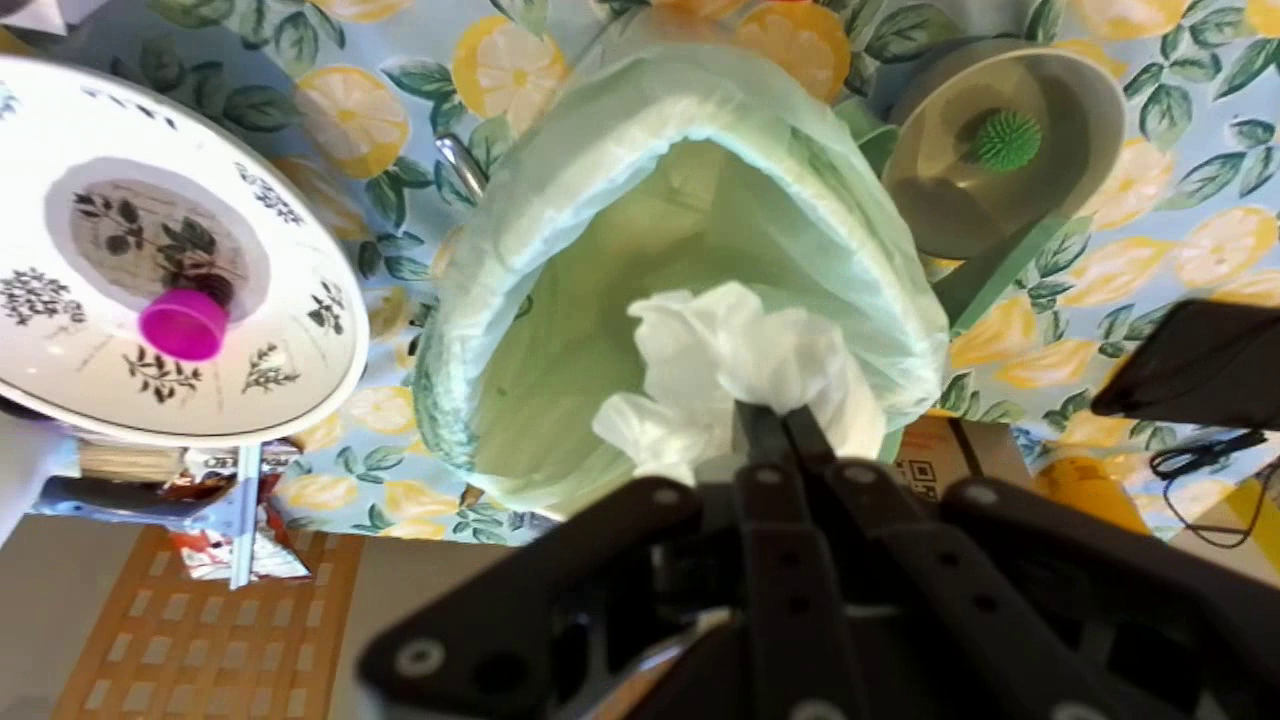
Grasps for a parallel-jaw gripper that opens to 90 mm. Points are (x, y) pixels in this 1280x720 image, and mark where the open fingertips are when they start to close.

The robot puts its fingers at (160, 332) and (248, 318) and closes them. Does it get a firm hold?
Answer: Yes

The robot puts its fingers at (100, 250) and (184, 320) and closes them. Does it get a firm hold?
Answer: No

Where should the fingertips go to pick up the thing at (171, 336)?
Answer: [[141, 286], [244, 336]]

